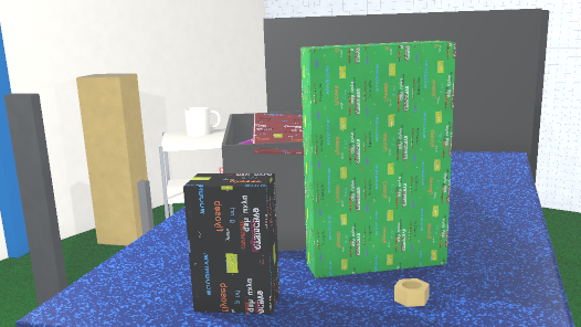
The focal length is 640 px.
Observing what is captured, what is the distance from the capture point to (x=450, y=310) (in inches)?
30.24

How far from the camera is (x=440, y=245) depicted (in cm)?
90.0

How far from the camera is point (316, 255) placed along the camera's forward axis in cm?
86.9

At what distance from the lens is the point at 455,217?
3.657 feet

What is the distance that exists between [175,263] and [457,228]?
1.532ft

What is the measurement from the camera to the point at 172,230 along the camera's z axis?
3.594 feet

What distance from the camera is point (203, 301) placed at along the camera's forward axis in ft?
2.564

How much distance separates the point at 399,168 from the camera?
0.862 meters

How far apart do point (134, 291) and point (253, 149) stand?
0.265 meters

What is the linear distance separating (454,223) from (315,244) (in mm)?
326

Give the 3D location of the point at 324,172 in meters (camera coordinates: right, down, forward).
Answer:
(0.045, 0.013, 0.844)

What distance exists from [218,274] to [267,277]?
6.2 centimetres

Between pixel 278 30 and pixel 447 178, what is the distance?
0.916 metres

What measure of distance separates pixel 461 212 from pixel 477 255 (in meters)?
0.207

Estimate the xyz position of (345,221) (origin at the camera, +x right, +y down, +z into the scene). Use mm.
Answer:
(75, 79, 865)

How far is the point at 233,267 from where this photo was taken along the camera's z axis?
2.511 feet

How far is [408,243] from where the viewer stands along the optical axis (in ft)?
2.920

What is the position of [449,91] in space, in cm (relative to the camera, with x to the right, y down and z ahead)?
(20.9, -9.5, 85.1)
